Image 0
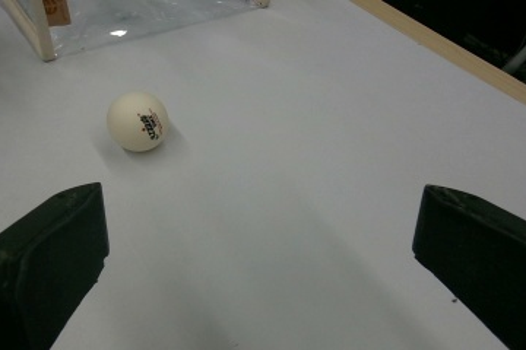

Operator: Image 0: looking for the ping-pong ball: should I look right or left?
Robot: Left
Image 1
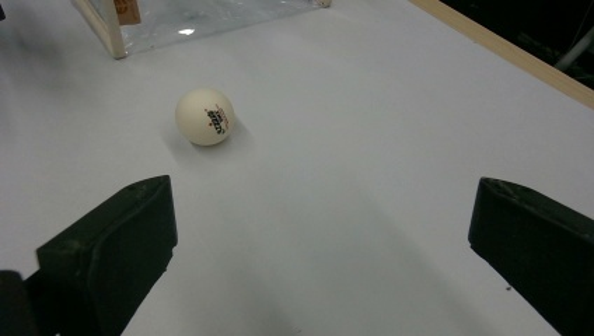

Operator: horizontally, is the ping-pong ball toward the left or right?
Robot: Left
